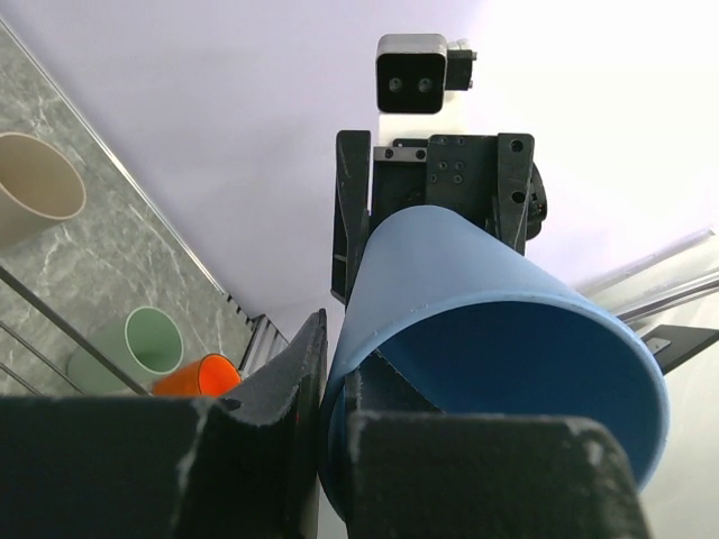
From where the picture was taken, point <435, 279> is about 11 cm away.
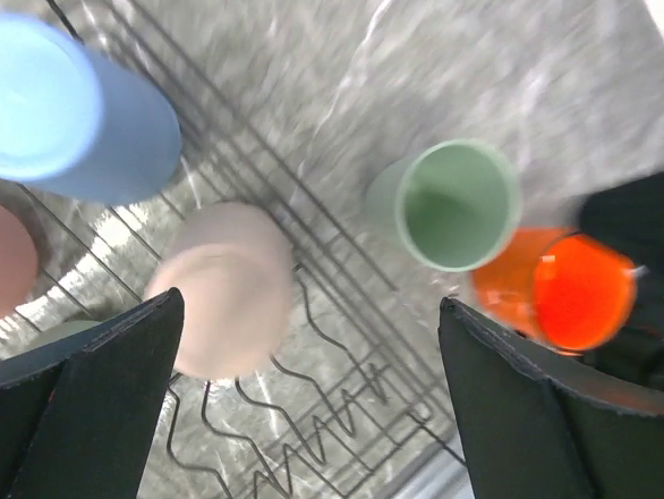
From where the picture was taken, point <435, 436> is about 40 cm away.
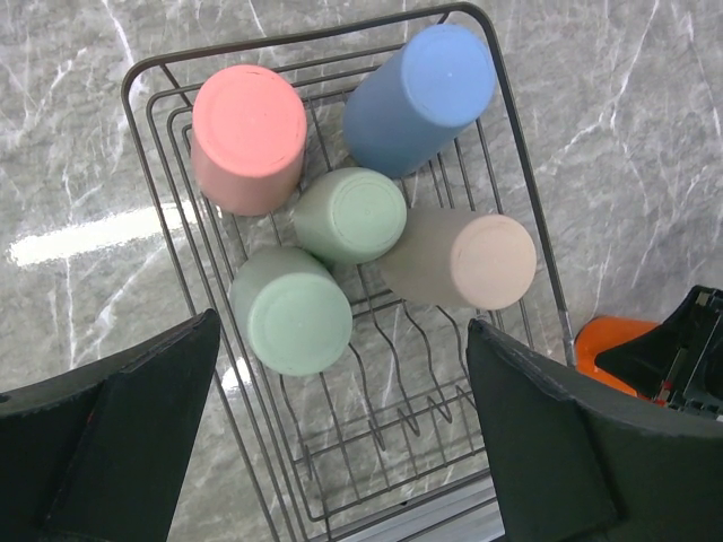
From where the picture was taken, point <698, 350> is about 33 cm away.
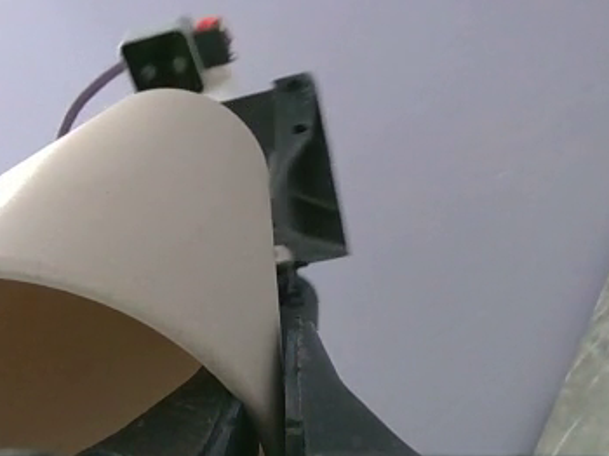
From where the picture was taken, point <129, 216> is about 11 cm away.
